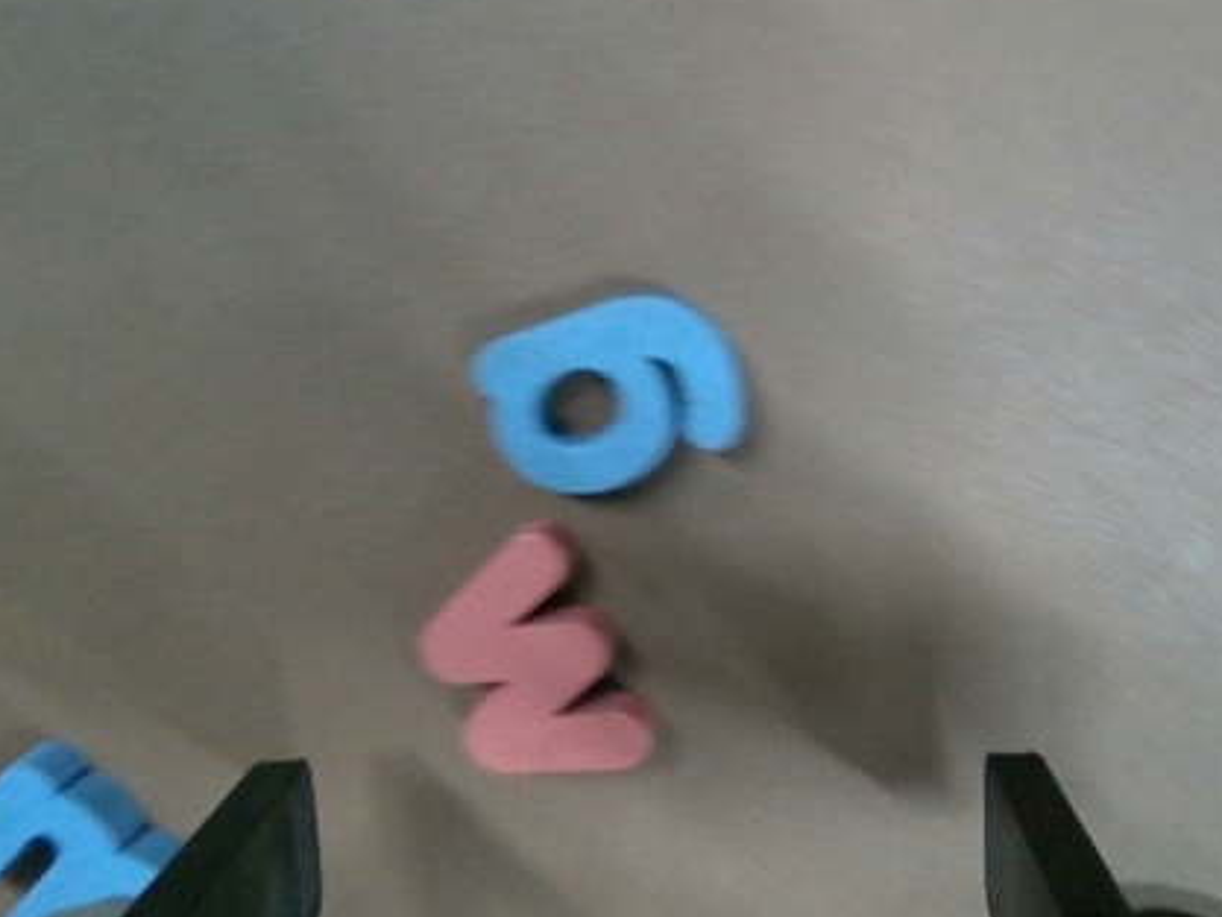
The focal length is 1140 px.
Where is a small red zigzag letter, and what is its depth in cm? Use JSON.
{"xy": [490, 634], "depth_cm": 15.5}
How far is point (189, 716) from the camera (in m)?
0.17
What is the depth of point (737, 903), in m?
0.17
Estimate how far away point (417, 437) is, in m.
0.16
